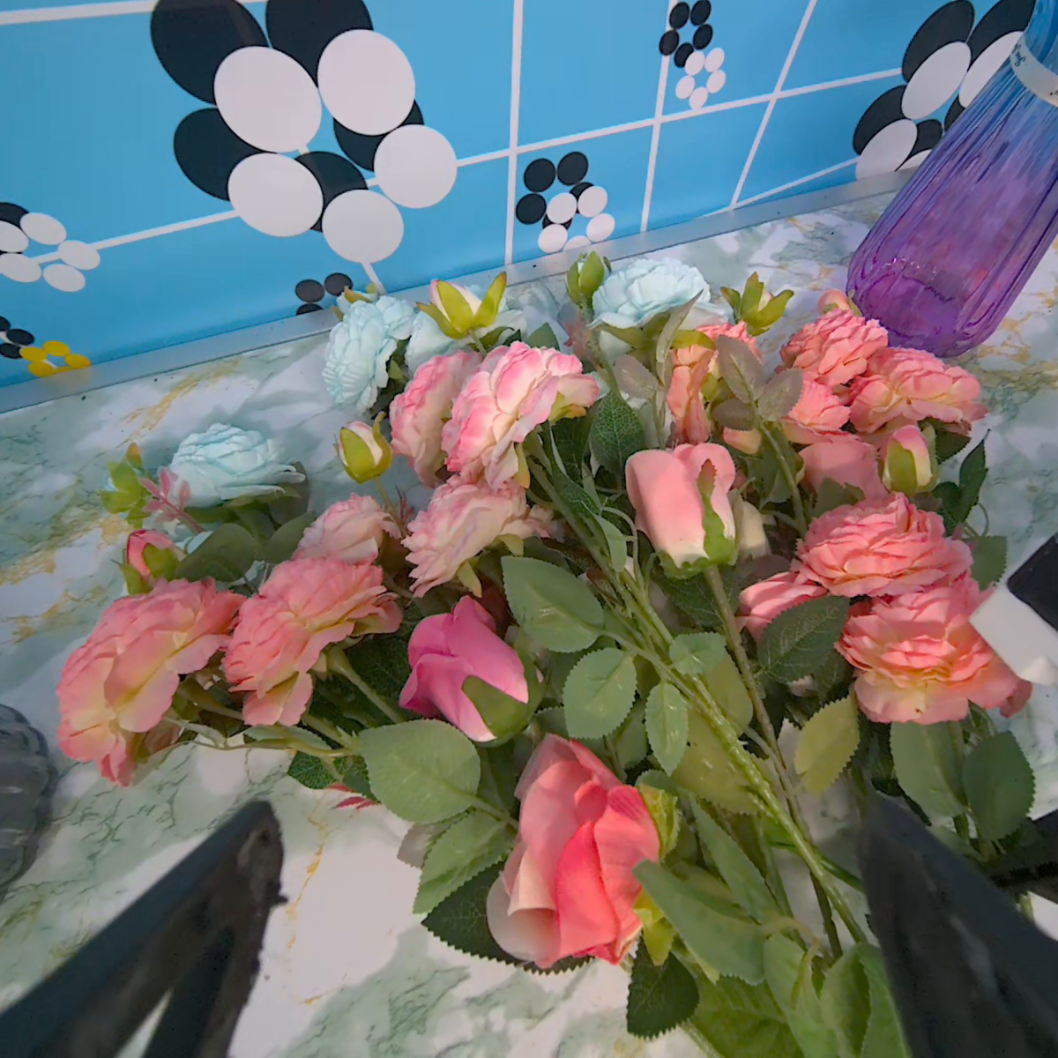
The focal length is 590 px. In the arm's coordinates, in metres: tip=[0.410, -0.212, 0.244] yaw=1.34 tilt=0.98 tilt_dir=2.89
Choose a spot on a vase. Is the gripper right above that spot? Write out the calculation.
Vase: at (956, 244)
Where the gripper would land: (547, 842)
Gap right in the image ≈ 0.244 m
Gap up in the image ≈ 0.298 m
Image right, in the arm's axes = (cos(yaw), sin(yaw)) = (cos(1.34), sin(1.34)) = (0.229, 0.973)
Image up, in the arm's axes = (-sin(yaw), cos(yaw)) = (-0.973, 0.229)
Move = gap right · image right + gap up · image up = 0.244 · (0.229, 0.973) + 0.298 · (-0.973, 0.229) = (-0.234, 0.306) m
Goal = tip + move = (0.410, -0.212) + (-0.234, 0.306) = (0.176, 0.094) m
Distance to move = √((-0.234)² + 0.306²) = 0.385 m
Lined up (within 0.02 m)? 0.385 ≥ 0.02, so no
